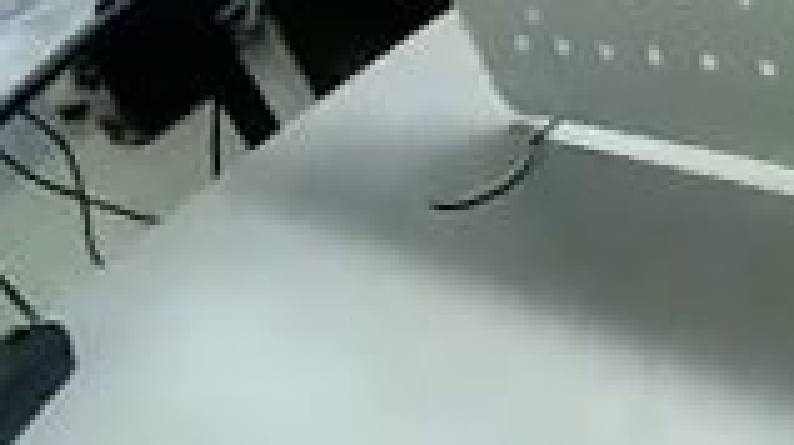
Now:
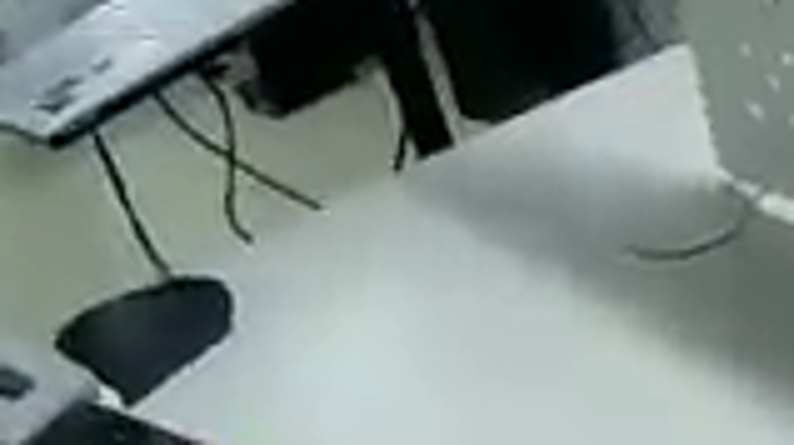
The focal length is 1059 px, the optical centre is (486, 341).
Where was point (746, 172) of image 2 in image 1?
[534, 106]
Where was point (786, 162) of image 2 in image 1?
[575, 89]
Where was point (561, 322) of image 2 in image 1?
[388, 297]
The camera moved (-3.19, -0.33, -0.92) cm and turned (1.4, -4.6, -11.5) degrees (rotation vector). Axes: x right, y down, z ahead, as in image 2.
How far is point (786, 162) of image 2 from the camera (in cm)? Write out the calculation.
In image 1: (575, 89)
Lens distortion: too large to triangulate
Depth by eye ~ 41.2 cm
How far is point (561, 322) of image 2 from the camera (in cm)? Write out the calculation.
In image 1: (388, 297)
Lens distortion: small
With the camera's turn undone = (388, 297) rotated by (-1.4, 4.6, 11.5) degrees = (481, 313)
Shift in x = 481 - 561 = -80 px
Pixels from centre = 481 - 486 = -5 px
Depth = (focal length * move right - pixels from centre * move ahead) / shift = (1059 * (-3.19) - (-5) * (-0.92)) / (-80) = (-3378.21 - 4.6) / (-80) = -3382.81 / (-80) = 42.3 cm
